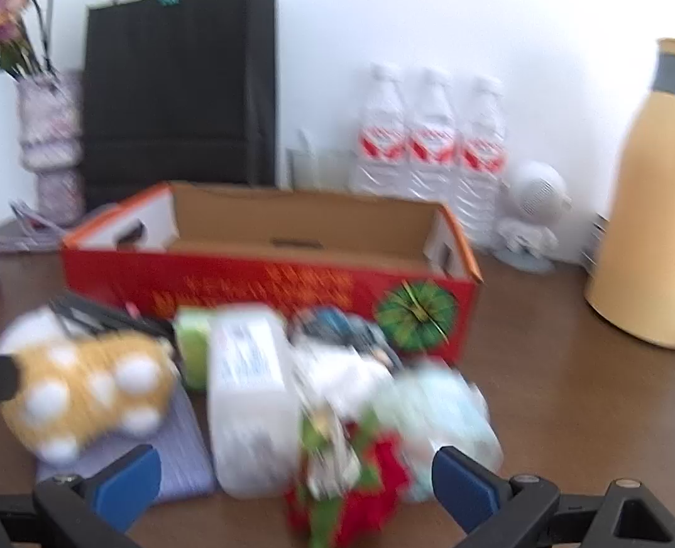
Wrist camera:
How much further from the lens than the white tissue pack near (x=247, y=403) is the open red cardboard box near (x=266, y=290)?
A. 268 mm B. 138 mm
B
Tell me if the point at (x=441, y=327) is farther away than the flower vase near (x=46, y=139).
A. Yes B. No
B
closer one? the point at (x=176, y=26) / the point at (x=515, y=219)
A. the point at (x=176, y=26) B. the point at (x=515, y=219)
A
Tell me the distance from the camera to the point at (x=475, y=63).
A. 936 mm B. 549 mm C. 1594 mm
B
From where this photo was taken, how far away is the point at (x=456, y=256)?
A. 390 mm B. 263 mm C. 177 mm
A
The point at (x=521, y=462) is further than the point at (x=616, y=499) by how much?
A. 173 mm B. 86 mm C. 21 mm D. 42 mm
A
